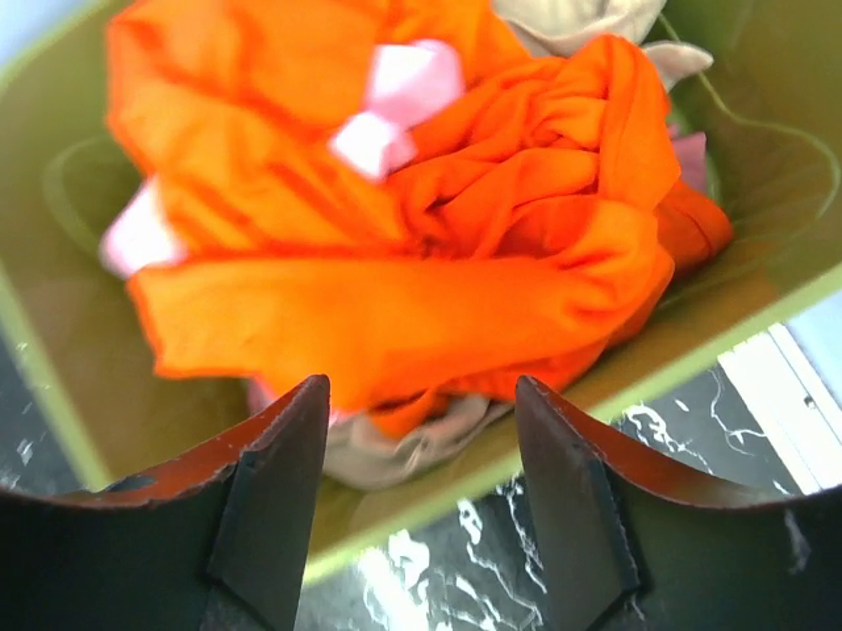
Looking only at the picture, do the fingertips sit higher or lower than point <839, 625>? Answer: Higher.
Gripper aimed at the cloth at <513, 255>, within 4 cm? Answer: No.
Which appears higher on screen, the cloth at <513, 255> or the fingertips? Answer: The cloth at <513, 255>.
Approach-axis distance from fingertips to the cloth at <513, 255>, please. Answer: Approximately 0.099 m.
